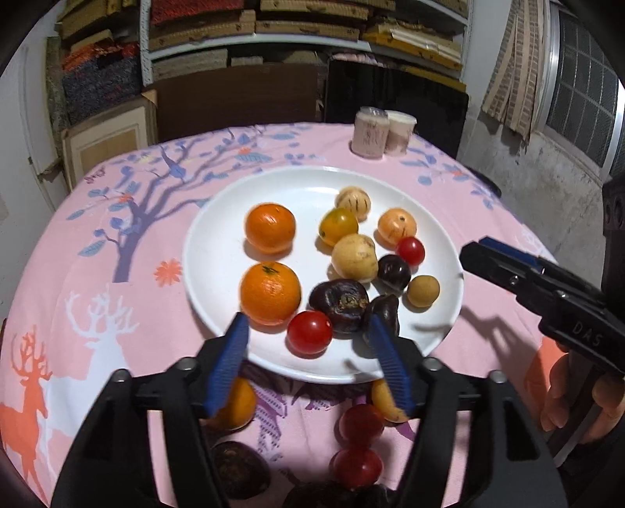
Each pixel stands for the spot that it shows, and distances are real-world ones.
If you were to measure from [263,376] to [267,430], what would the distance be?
4.1 cm

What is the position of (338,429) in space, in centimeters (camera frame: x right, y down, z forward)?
(2.0, 11.7, 13.3)

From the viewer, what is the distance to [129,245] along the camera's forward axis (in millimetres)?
228

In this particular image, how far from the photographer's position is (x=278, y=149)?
411 mm

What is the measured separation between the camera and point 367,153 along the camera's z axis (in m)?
0.41

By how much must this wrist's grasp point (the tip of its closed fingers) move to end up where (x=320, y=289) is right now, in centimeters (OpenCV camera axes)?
(0.8, -1.2, 4.4)

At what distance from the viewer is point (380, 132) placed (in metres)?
0.38

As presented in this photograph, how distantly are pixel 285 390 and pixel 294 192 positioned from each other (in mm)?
222

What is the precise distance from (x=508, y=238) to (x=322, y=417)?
370 millimetres

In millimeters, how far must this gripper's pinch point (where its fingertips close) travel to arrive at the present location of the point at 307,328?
21

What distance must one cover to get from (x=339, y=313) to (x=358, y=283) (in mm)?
31

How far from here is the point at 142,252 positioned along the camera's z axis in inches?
8.72

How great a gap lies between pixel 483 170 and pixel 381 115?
142.0cm

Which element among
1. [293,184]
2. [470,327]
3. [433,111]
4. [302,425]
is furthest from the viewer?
[433,111]

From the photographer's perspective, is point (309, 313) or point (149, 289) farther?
point (149, 289)

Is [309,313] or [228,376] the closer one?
[228,376]

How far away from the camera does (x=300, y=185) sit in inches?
11.51

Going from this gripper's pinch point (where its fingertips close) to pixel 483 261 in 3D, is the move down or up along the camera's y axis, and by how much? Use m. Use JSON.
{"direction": "up", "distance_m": 0.033}

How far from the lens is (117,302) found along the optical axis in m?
0.18

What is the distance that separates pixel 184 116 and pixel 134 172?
0.86m

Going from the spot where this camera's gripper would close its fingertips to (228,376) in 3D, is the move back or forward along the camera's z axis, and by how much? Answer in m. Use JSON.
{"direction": "back", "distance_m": 0.052}

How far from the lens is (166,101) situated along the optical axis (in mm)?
847

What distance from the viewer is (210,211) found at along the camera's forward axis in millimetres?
223

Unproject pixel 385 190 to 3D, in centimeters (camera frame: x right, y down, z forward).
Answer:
(9.7, -8.5, 28.5)

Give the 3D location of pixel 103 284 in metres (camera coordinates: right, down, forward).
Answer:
(-0.221, 0.029, 0.187)

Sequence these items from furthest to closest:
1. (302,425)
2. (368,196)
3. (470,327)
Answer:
(368,196) > (470,327) > (302,425)

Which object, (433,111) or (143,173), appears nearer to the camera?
(143,173)
